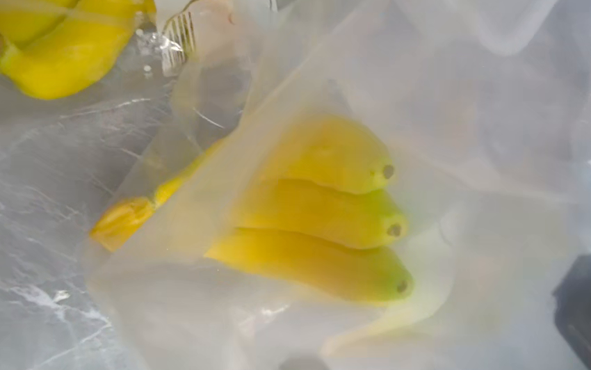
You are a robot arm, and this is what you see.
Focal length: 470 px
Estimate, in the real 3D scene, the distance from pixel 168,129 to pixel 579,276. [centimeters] Looks like 30.6 centimeters.
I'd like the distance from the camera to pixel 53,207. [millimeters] 333 millimeters from the camera.
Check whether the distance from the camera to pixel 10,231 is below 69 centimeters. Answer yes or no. yes
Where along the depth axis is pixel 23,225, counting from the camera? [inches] Pixel 23,225 sits about 12.9 inches away.
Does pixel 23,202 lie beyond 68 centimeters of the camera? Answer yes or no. no
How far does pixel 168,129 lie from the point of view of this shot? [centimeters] Depth: 35.6 centimeters.
